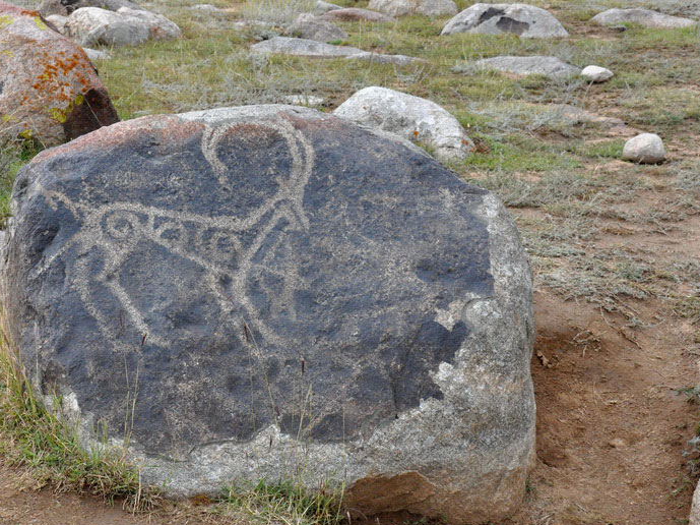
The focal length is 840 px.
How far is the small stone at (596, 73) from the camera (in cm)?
918.0
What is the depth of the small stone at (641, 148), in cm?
676.2
